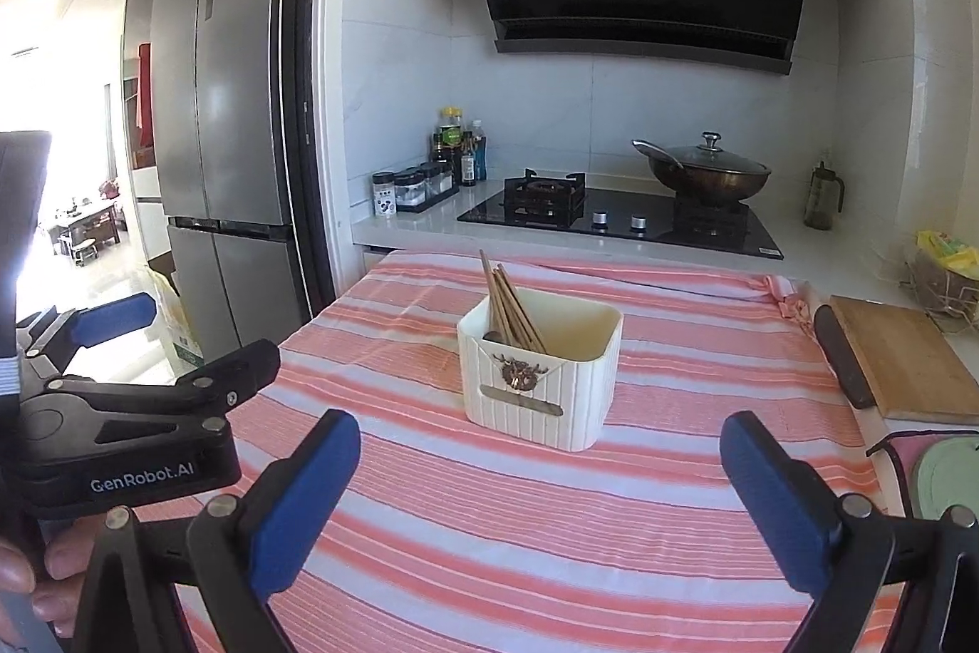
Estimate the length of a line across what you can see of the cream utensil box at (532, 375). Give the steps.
True span ≈ 17.8 cm
Opposite edges: (520, 438), (548, 292)
Apparent span = √((548 - 520)² + (438 - 292)²) = 149 px
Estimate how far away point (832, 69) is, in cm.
100.9
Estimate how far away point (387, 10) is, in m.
0.948
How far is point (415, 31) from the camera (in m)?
1.093
